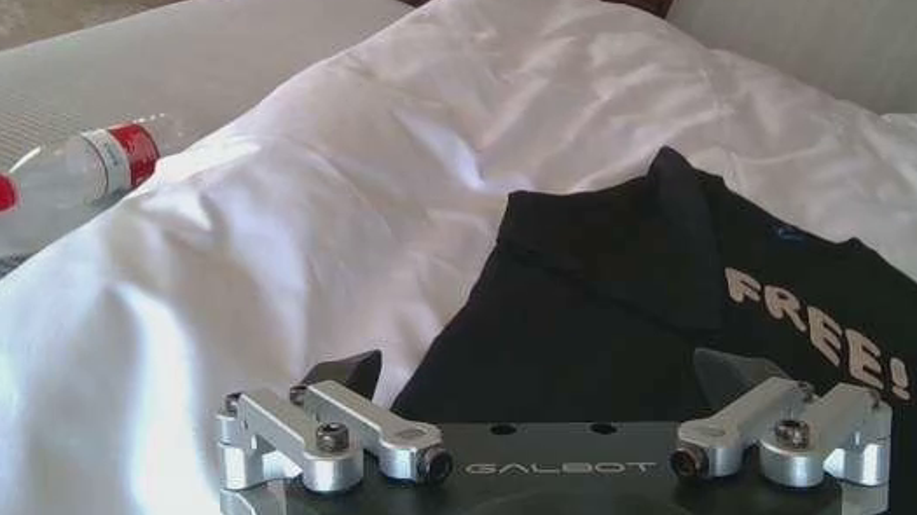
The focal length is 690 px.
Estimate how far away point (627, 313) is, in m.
0.477
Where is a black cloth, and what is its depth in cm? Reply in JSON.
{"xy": [601, 288], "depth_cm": 48.4}
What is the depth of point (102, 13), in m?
2.151
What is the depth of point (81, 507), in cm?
24.3
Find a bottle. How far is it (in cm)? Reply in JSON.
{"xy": [93, 166], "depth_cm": 63.6}
